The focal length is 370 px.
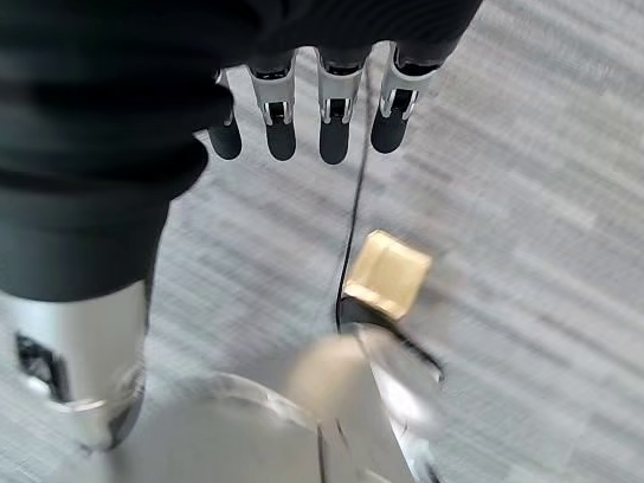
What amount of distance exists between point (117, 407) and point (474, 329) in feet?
1.894

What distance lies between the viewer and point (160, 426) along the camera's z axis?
0.165 m

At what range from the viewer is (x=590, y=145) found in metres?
0.633

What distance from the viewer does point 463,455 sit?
0.555 m

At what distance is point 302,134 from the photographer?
1.886 feet

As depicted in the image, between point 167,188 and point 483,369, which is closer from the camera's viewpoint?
point 167,188

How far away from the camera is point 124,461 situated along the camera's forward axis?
0.140 m

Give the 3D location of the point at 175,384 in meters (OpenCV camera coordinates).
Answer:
(-0.208, 0.203, 0.517)

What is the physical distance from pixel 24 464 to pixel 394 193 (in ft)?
2.172

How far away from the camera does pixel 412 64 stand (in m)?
0.128

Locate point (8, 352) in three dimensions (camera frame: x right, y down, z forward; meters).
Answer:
(-0.448, 0.159, 0.504)

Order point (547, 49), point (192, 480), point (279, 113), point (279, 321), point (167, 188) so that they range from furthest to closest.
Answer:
point (547, 49) → point (279, 321) → point (279, 113) → point (192, 480) → point (167, 188)

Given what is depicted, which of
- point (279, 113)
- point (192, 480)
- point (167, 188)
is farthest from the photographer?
point (279, 113)

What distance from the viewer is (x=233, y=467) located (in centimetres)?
15.9

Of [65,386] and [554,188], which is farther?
[554,188]

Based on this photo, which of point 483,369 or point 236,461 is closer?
point 236,461

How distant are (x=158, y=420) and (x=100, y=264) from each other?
141mm

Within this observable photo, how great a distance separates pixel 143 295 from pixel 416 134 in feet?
1.927

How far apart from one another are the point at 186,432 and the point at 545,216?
2.021ft

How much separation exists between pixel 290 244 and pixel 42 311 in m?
0.498

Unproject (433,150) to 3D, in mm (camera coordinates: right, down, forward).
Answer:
(175, -142, 603)

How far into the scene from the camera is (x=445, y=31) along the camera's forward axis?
9.3 centimetres

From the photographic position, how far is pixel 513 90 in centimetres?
63.0
